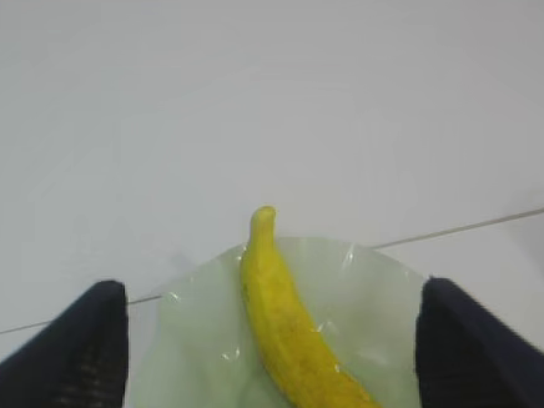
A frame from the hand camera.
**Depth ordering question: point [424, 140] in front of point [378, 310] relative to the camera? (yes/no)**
no

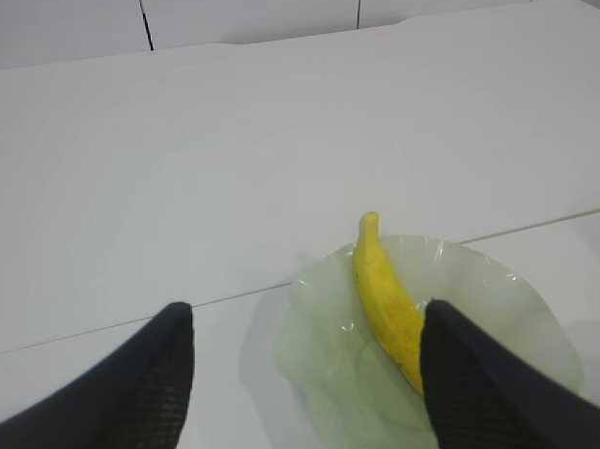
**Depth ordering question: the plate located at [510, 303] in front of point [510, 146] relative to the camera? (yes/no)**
yes

